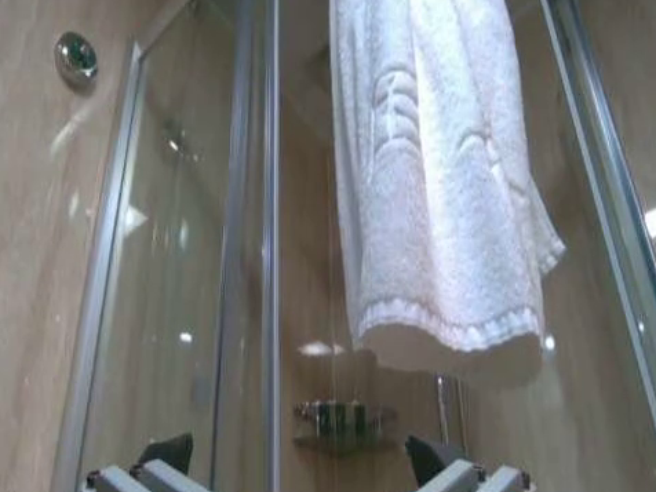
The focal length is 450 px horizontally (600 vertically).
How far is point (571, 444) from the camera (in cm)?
100.4
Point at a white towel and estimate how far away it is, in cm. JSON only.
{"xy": [448, 237], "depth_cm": 42.1}
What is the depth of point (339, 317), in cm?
149.5
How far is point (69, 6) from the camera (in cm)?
101.7
